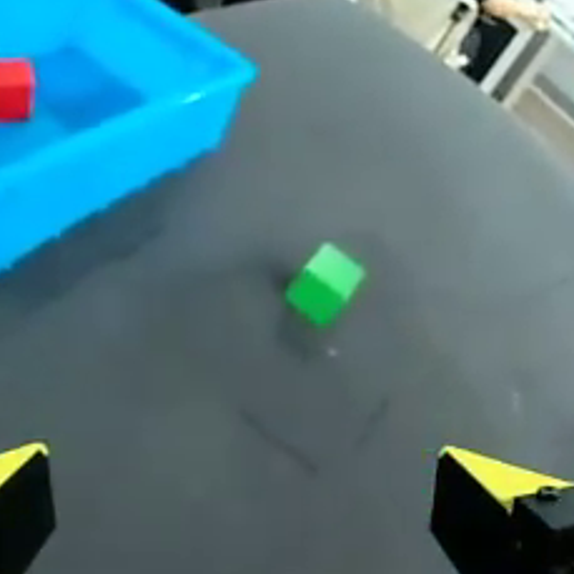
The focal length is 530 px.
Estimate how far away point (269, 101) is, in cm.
44.8
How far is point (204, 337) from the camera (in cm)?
27.1
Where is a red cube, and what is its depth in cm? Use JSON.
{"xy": [8, 91], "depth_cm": 29.2}
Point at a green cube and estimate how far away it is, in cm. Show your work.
Position in the image: (322, 281)
Edges: (301, 314), (351, 255)
Size in pixels = sqrt((351 - 301)^2 + (314 - 255)^2) = 77 px
Actual size ≈ 4.5 cm
Depth = focal length * actual size / size in pixels = 530 * 4.5 / 77 = 31.0 cm
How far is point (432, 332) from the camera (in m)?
0.34
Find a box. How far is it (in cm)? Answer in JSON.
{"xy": [48, 184], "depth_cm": 23.1}
